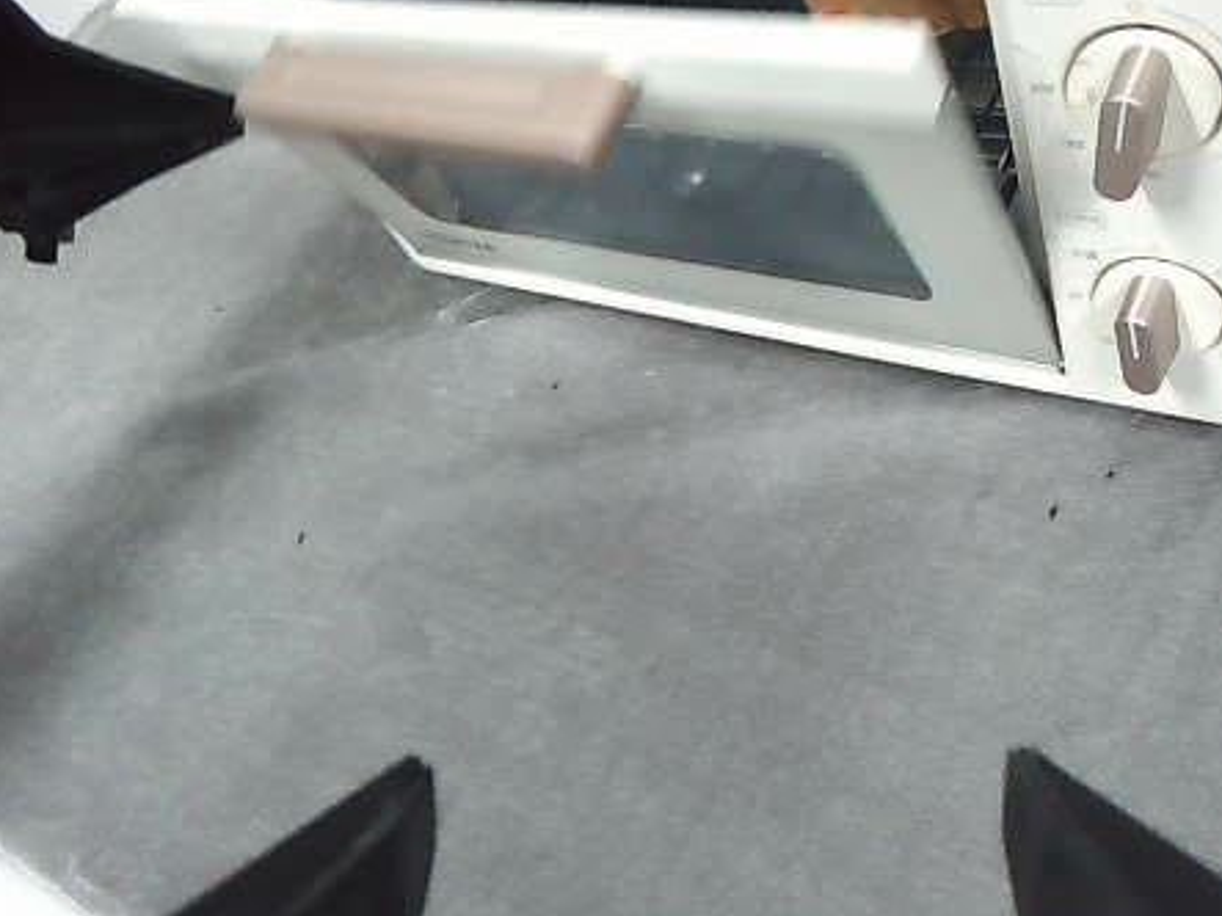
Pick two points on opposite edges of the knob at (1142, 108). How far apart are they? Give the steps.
True size: about 3.4 cm
Edges: (1093, 42), (1176, 153)
Apparent size = sqrt((1176 - 1093)^2 + (153 - 42)^2) = 139 px
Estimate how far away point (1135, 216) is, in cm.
31.9
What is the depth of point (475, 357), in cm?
54.1
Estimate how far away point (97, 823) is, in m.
0.465
